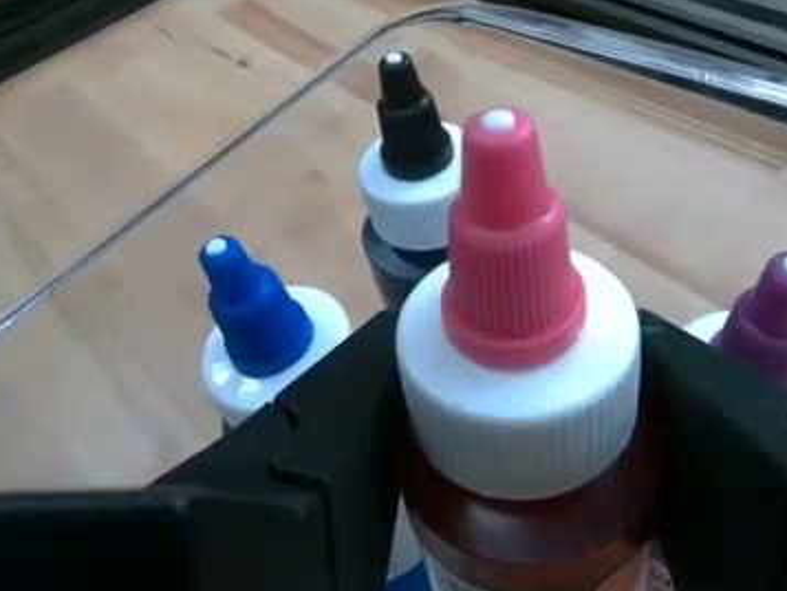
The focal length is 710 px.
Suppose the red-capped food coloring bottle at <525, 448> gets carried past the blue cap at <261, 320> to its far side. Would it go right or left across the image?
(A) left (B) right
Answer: A
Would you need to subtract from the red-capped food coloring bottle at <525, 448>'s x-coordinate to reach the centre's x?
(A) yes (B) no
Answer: A
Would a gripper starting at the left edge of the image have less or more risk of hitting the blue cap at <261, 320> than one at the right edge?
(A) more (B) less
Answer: A
